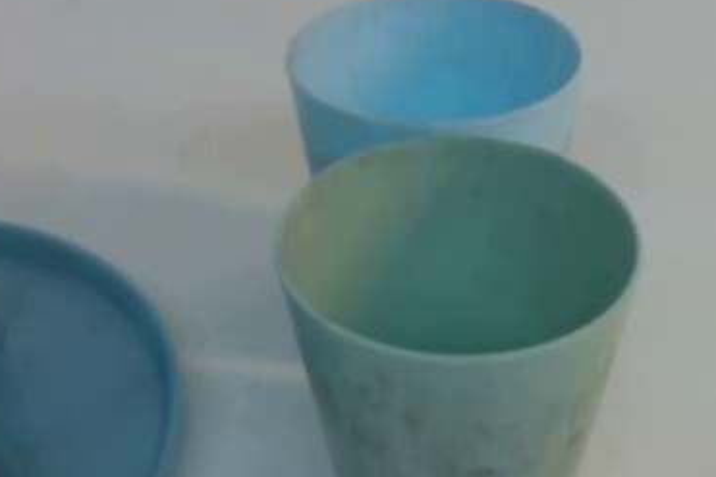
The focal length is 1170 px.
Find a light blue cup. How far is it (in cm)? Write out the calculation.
Position in the image: (431, 70)
Endpoints: (291, 87), (582, 63)
Size in the image = √((582 − 291)² + (87 − 63)²) = 292 px
Physical size ≈ 8.3 cm
Distance from the camera = focal length × physical size ÷ size in the image = 1170 × 8.3 ÷ 292 = 33.3 cm
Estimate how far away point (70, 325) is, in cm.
34.9
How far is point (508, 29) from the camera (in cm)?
34.0
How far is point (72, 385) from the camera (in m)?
0.331
